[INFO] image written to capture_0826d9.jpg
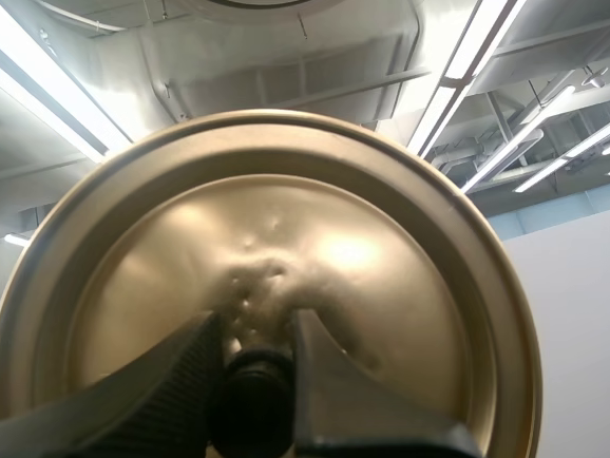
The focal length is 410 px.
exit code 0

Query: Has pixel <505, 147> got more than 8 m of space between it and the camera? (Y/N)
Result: N
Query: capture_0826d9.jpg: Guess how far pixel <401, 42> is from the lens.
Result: about 2.16 m
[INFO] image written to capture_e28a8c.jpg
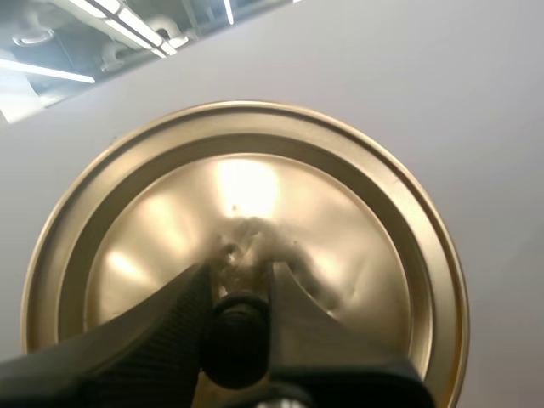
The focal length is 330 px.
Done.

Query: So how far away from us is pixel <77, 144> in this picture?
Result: about 0.42 m
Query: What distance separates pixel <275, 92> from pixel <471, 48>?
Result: about 0.26 m
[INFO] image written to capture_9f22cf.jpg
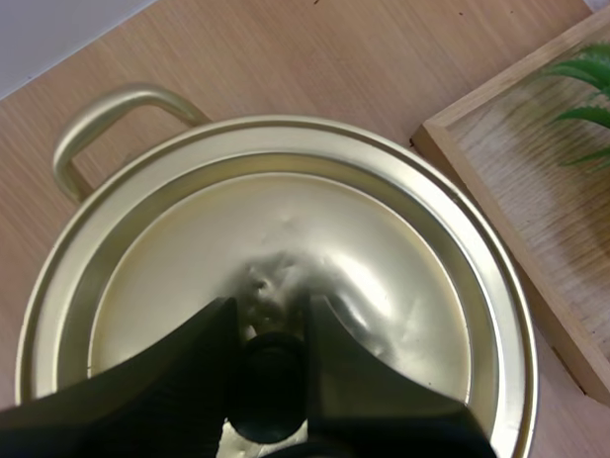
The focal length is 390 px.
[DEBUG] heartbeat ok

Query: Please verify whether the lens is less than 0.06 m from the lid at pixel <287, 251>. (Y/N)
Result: N
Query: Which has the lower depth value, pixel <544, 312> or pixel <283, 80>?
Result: pixel <544, 312>
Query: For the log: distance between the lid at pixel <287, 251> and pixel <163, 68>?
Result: about 0.15 m
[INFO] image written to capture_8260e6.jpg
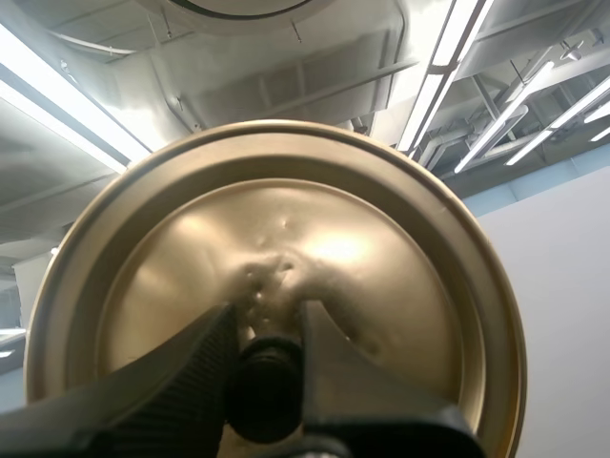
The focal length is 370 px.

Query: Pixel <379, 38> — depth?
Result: about 2.09 m
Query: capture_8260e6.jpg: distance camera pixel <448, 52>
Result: about 2.14 m
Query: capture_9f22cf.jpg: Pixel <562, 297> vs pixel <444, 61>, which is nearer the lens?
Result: pixel <562, 297>
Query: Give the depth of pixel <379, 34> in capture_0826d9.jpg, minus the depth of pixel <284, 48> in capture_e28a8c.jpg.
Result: 1.65 m
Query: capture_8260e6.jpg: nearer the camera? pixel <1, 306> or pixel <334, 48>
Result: pixel <334, 48>
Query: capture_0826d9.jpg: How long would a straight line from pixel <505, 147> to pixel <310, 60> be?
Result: about 3.23 m
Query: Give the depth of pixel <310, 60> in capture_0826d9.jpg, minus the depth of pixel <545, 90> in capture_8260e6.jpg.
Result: -2.73 m
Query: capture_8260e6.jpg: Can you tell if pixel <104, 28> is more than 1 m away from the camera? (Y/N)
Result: Y
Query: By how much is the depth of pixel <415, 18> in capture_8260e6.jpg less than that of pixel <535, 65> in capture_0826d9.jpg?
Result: 0.67 m
